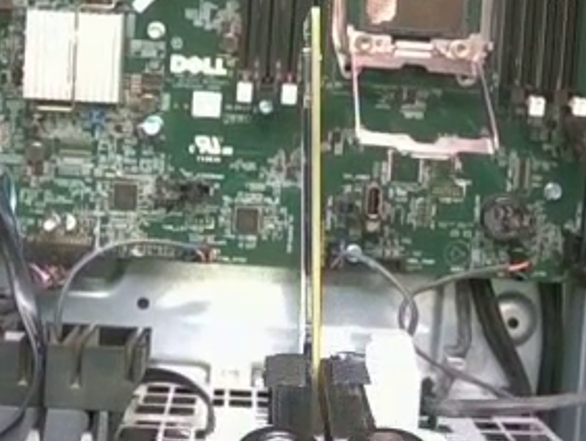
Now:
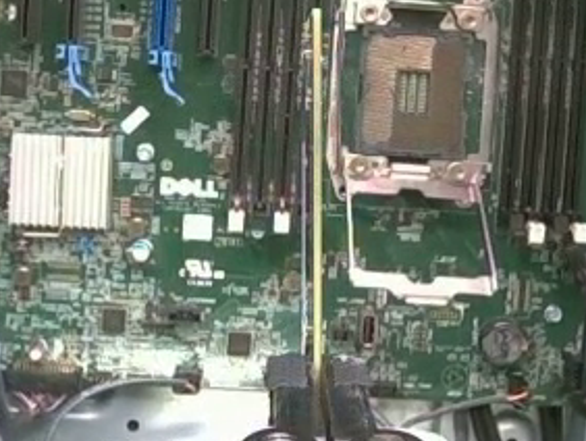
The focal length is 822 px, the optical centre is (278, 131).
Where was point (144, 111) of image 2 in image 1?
out of view
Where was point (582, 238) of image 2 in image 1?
[581, 111]
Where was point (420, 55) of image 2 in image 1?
out of view
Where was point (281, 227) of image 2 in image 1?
[289, 99]
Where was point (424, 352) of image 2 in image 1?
[428, 228]
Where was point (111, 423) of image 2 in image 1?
[121, 300]
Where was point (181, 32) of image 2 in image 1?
out of view
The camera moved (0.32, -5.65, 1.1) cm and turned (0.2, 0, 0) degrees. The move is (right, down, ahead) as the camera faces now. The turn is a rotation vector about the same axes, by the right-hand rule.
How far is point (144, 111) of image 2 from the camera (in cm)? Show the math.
Match in image 1: out of view, so can't triangulate
Estimated depth ≈ 37.8 cm
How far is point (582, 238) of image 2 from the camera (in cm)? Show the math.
Match in image 1: (581, 111)
Lens distortion: small
Corrected for the turn = (581, 111) rotated by (-0.2, 0, 0) degrees = (581, 114)
Shift in y = 114 - 238 = -124 px
Pixels from centre = 114 - 131 = -17 px
Depth = (focal length × move down - pixels from centre × move ahead) / shift = (822 × (-5.65) - (-17) × 1.1) / (-124) = (-4644.3 - (-18.7)) / (-124) = -4625.6 / (-124) = 37.3 cm
